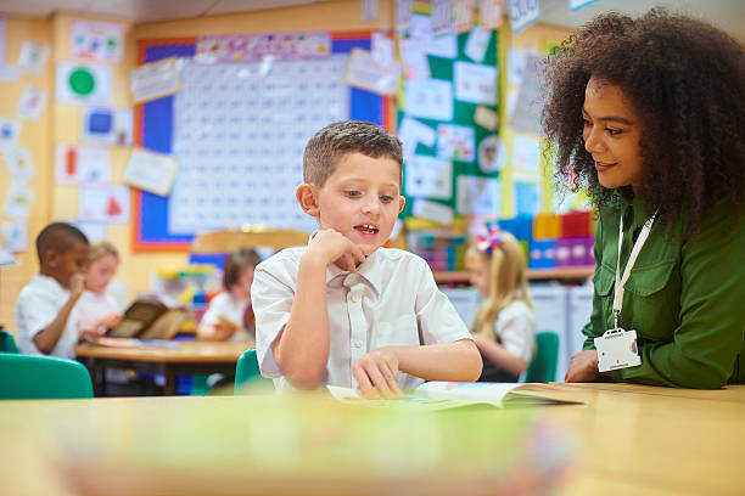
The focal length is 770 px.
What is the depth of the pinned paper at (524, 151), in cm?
574.2
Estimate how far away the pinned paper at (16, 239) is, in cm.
559.0
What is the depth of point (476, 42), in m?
5.555
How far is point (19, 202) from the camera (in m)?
5.617
